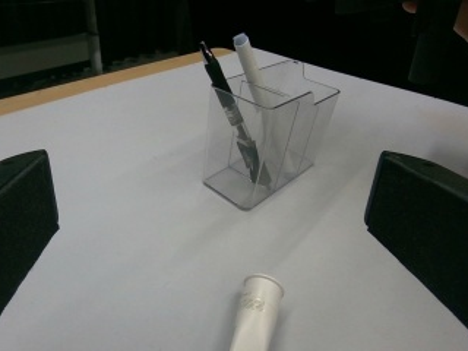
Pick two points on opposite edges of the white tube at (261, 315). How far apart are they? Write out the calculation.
Physical span ≈ 2.3 cm
Edges: (237, 310), (275, 319)
Span in the image = √((275 - 237)² + (319 - 310)²) = 39 px
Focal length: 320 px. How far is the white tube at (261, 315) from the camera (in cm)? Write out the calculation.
Distance from the camera = focal length × physical span / span in the image = 320 × 2.3 / 39 = 18.9 cm
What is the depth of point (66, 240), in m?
0.25
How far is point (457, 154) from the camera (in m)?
0.39
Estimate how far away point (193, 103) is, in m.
0.48
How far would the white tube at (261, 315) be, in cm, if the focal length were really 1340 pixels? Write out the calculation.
Distance from the camera = focal length × physical span / span in the image = 1340 × 2.3 / 39 = 79.0 cm
